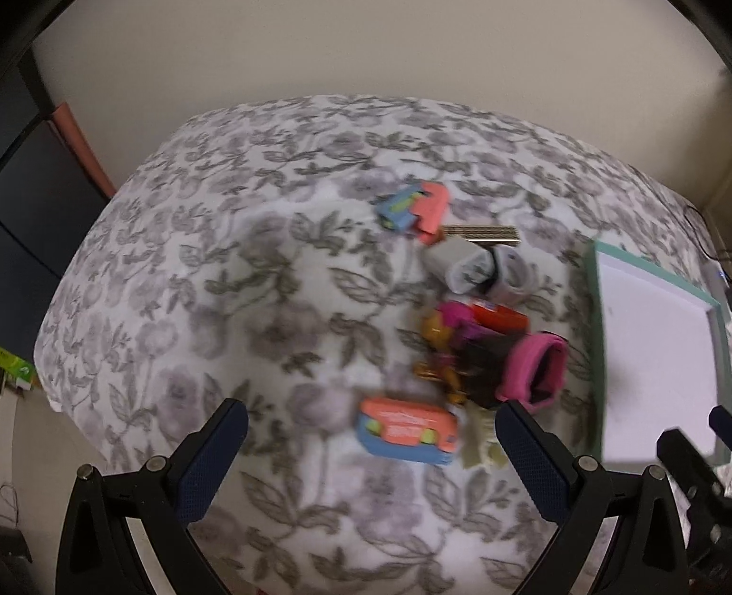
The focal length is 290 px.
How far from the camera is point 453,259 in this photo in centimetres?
22.5

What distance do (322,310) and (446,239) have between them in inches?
4.99

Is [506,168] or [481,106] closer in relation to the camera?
[506,168]

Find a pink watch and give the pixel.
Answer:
(533, 371)

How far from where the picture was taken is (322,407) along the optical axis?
213 millimetres

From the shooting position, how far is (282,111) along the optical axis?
1.539 ft

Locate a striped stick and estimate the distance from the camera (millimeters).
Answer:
(481, 232), 264 millimeters

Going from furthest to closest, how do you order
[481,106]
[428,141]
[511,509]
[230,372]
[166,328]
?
[481,106], [428,141], [166,328], [230,372], [511,509]

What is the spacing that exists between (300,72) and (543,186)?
0.511 m

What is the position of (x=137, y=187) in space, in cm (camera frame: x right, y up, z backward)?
(-46.5, 23.5, -43.0)

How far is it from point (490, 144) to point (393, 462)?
1.371 ft

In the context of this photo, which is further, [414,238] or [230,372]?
[414,238]

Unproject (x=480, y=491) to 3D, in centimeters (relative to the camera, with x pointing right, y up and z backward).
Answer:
(8.5, -14.2, -16.9)

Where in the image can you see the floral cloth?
[191, 276]

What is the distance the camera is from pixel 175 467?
5.9 centimetres

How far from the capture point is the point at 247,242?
302mm

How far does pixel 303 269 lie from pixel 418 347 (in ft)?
0.430

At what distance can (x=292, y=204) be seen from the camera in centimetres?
32.1

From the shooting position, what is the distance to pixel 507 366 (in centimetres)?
15.4

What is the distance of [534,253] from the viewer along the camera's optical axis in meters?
0.265
